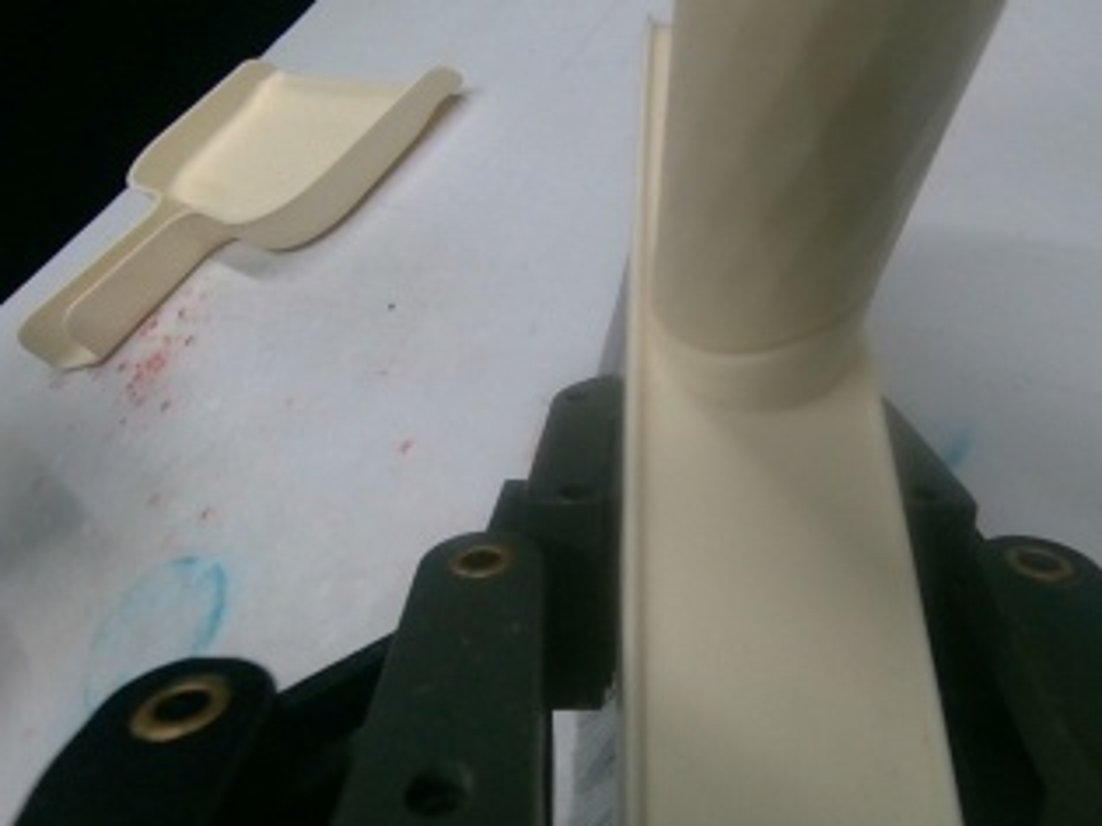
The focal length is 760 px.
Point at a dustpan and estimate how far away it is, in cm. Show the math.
Pixel: (271, 159)
Opposite edges: (42, 358), (358, 82)
Size in the image = √((358 − 42)² + (358 − 82)²) = 420 px
Actual size ≈ 18.2 cm
Depth = focal length × actual size ÷ size in the image = 760 × 18.2 ÷ 420 = 32.9 cm
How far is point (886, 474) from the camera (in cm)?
8.3
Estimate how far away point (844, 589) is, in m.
0.07
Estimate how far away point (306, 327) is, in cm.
26.2
